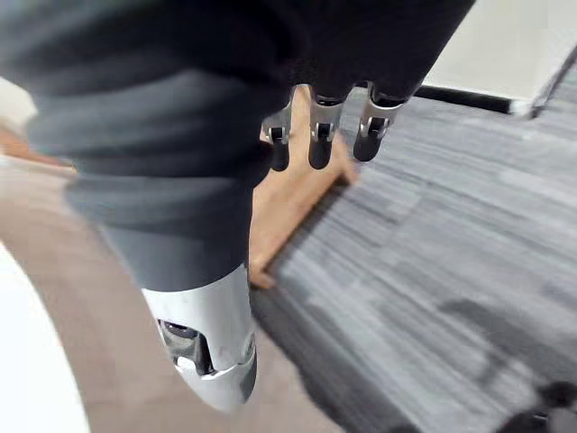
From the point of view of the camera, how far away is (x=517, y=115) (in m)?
0.784

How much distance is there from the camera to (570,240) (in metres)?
0.567

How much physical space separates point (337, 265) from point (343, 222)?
0.148 m

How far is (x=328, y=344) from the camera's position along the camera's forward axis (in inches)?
26.45

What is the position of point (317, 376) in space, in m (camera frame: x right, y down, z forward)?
(0.087, 0.357, 0.646)

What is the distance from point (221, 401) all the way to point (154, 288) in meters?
0.048

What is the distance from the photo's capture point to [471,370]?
0.524m

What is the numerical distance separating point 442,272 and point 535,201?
279 millimetres

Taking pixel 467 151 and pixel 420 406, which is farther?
pixel 467 151

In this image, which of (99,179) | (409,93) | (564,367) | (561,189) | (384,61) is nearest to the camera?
(99,179)

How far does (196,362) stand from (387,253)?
726 mm

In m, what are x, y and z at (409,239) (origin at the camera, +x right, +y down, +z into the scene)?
(0.343, 0.034, 0.726)

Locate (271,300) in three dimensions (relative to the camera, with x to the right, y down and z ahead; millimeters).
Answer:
(-29, 223, 815)

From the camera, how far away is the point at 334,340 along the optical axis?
671 millimetres

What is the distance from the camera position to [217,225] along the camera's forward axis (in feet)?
0.201

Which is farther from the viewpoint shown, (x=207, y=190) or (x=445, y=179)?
(x=445, y=179)

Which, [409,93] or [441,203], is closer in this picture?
[409,93]

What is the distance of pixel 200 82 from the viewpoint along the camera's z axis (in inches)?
1.75

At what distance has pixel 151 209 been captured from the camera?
0.054 meters

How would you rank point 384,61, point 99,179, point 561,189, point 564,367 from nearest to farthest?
point 99,179 < point 384,61 < point 564,367 < point 561,189

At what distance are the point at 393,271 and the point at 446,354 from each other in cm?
21.1

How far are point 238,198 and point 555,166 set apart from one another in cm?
93.1

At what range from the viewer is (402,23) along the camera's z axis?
0.208 feet
